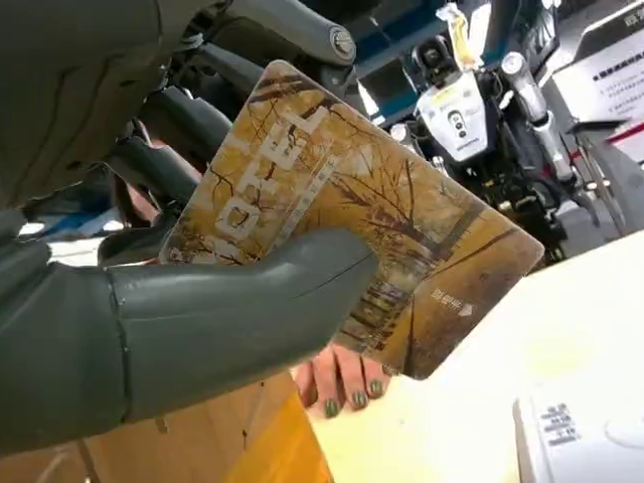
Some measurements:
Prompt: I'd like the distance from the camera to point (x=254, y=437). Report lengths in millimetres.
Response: Approximately 145 millimetres

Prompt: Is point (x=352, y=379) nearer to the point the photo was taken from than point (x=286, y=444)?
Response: No

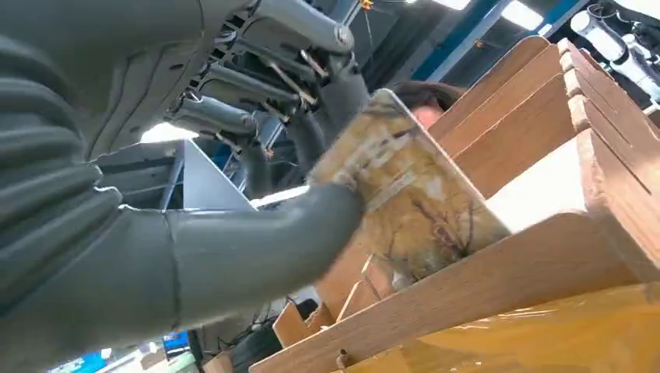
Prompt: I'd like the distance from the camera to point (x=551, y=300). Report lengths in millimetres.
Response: Approximately 68 millimetres

